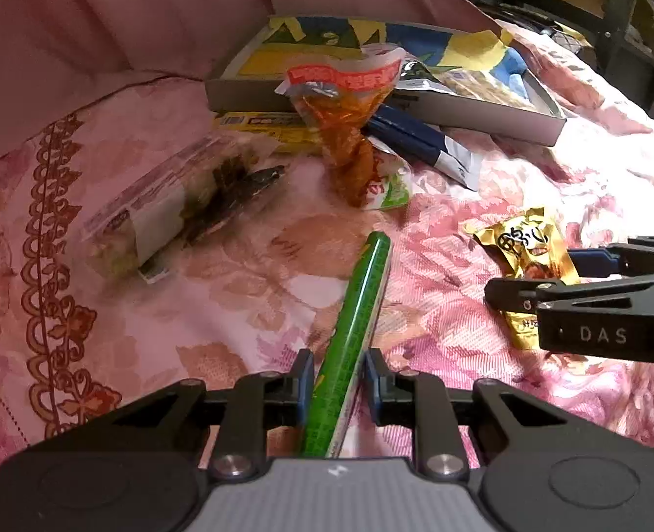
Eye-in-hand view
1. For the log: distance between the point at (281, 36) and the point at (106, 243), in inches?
Approx. 16.9 in
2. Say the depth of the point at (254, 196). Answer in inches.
Approx. 8.6 in
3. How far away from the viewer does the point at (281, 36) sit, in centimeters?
Approx. 44.7 cm
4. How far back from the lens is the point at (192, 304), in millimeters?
Approx. 179 mm
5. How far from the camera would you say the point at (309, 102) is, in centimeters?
Approx. 21.1 cm
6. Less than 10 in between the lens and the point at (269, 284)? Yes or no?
Yes
